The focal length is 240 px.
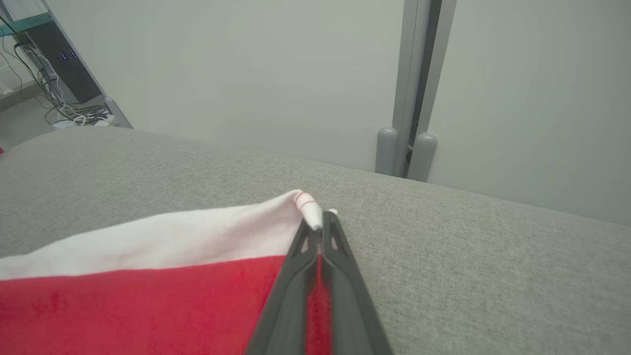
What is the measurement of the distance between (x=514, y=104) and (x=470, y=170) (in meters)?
0.140

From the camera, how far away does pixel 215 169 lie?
23.4 cm

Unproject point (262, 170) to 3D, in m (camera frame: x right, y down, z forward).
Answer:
(-0.048, -0.024, 0.225)

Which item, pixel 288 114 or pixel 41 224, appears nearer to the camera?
pixel 41 224

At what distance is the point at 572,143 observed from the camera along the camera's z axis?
1.159ft

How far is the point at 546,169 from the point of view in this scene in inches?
15.61

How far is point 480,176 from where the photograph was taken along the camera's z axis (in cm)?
46.1

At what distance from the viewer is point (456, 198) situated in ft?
0.578

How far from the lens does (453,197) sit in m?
0.177

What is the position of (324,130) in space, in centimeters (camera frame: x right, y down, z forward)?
(2.2, -15.4, 56.1)

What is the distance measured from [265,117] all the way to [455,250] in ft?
1.777

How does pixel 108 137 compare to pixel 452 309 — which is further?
pixel 108 137

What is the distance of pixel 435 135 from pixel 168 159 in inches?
17.15

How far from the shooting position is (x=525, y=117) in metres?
0.363

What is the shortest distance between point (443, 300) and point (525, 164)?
431mm

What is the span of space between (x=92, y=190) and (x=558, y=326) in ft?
1.161

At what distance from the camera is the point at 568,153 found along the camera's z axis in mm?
365

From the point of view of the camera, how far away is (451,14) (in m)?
0.326

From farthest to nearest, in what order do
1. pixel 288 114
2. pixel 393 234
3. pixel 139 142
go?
1. pixel 288 114
2. pixel 139 142
3. pixel 393 234

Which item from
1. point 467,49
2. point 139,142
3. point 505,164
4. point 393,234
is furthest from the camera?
point 505,164

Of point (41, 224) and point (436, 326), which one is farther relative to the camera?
point (41, 224)

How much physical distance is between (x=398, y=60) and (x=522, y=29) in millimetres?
164

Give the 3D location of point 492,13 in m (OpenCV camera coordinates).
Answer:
(0.232, -0.239, 0.303)
